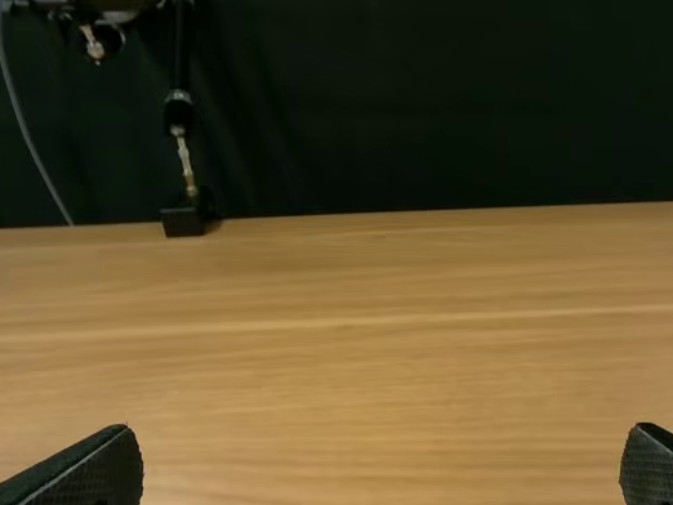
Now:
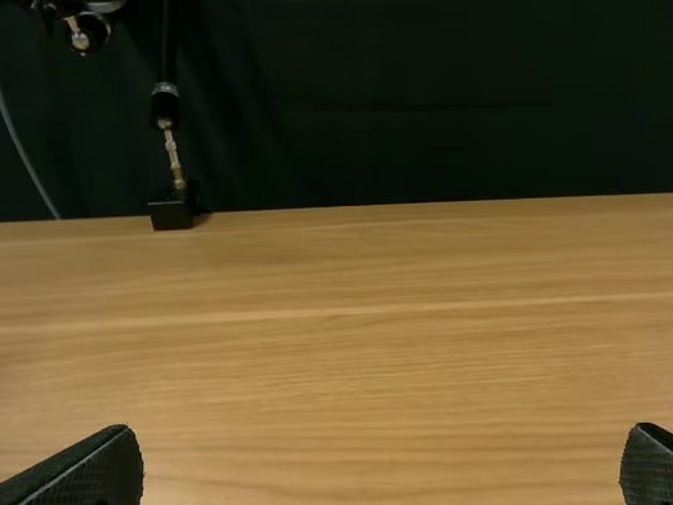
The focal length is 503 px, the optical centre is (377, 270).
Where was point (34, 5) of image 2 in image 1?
[50, 15]
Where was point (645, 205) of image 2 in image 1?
[660, 214]
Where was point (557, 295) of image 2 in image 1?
[571, 306]
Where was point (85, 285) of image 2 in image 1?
[98, 292]
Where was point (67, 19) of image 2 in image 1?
[83, 28]
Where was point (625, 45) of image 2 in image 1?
[640, 52]
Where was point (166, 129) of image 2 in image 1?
[179, 136]
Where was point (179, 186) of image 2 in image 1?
[192, 193]
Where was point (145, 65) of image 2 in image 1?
[158, 72]
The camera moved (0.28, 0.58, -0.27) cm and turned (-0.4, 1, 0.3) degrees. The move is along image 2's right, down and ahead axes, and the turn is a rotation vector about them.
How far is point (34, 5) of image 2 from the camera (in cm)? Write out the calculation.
Same point in image 1: (50, 15)
Lens distortion: small
Without the rotation = (50, 15) rotated by (0.4, -1, -0.3) degrees = (35, 9)
Disparity in y = 9 - 5 = 4 px, too small to triangulate
Estimated depth ≈ 44.7 cm
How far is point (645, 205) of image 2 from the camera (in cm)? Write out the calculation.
Same point in image 1: (660, 214)
Lens distortion: small
Without the rotation = (660, 214) rotated by (0.4, -1, -0.3) degrees = (648, 210)
Disparity in y = 210 - 205 = 5 px, too small to triangulate
Estimated depth ≈ 59.9 cm
